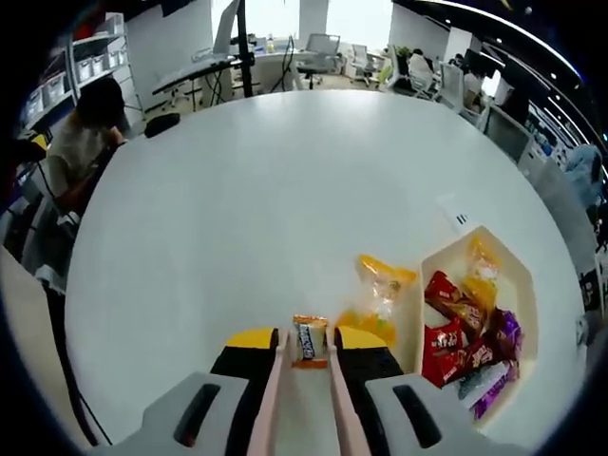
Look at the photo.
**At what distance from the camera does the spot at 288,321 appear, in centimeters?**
14.7 cm

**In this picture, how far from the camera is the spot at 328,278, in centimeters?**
16.8 cm

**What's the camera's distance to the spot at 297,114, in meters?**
0.345 m

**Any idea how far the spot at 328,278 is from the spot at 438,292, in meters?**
0.099 m

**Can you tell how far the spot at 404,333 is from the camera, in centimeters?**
14.0 cm

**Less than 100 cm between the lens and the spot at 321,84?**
no

